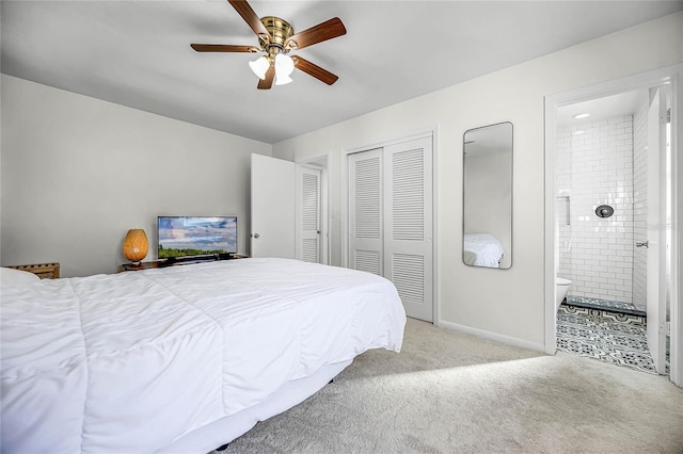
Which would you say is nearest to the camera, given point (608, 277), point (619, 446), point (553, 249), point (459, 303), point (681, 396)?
point (619, 446)

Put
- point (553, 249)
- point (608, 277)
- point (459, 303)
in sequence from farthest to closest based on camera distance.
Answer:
1. point (608, 277)
2. point (459, 303)
3. point (553, 249)

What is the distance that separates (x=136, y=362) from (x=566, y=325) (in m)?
3.89

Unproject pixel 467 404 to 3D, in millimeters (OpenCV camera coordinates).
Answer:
(774, 1087, 1726)

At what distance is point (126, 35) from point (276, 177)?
2400 mm

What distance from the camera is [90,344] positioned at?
3.00ft

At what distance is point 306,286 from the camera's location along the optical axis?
5.66 ft

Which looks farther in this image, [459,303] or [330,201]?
[330,201]

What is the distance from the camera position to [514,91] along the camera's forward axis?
2.61 metres

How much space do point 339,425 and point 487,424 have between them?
31.8 inches

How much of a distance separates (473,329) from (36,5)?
169 inches

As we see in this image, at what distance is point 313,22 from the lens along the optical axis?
6.66ft

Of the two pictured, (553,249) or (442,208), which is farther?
(442,208)

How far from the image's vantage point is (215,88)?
302 cm

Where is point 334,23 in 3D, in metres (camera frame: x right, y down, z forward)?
(-0.04, -1.21, 1.67)

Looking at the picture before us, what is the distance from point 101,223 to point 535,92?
4721mm

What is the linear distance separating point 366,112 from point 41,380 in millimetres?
3728

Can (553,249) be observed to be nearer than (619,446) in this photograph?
No

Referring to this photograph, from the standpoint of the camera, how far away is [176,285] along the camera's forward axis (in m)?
1.76

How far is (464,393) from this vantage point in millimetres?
1838

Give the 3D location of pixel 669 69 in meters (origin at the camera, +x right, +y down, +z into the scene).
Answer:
(2.30, -1.10, 1.98)

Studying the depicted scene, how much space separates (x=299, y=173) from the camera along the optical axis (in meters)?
4.68

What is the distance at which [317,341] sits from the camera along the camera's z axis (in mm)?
1447
